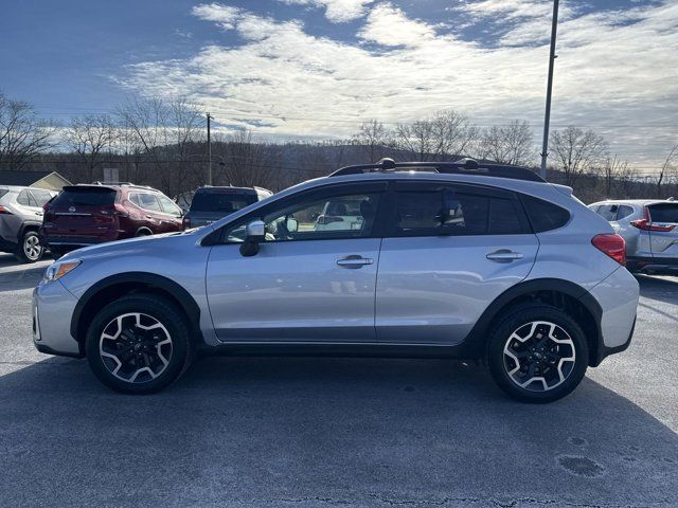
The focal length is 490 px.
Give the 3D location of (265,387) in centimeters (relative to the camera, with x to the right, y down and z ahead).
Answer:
(-63, 115, 426)

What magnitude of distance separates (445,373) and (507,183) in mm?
1855

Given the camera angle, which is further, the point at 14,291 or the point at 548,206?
the point at 14,291

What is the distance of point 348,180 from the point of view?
4.15 metres

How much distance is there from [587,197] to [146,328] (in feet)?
147

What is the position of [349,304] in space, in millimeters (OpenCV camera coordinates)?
(79, 397, 3898)

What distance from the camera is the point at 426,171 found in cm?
437

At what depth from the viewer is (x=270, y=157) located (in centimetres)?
5481

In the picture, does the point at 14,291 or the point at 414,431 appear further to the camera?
the point at 14,291

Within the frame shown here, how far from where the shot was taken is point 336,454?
318cm

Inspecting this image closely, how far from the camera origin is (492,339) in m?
3.92

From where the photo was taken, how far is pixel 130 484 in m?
2.81

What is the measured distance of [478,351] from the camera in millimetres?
4000

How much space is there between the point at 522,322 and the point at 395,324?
100 cm

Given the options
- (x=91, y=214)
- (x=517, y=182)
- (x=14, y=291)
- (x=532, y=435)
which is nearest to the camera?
(x=532, y=435)

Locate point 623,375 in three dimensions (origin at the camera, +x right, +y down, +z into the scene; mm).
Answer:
(2716, 1158, 4723)

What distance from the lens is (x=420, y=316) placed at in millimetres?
3932

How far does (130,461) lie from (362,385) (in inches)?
78.0

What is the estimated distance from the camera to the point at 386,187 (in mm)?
4094

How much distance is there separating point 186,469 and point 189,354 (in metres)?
1.16

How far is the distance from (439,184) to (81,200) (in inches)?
324

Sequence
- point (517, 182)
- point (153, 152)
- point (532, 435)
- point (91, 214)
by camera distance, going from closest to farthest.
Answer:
point (532, 435) < point (517, 182) < point (91, 214) < point (153, 152)

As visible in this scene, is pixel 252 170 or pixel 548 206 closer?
pixel 548 206
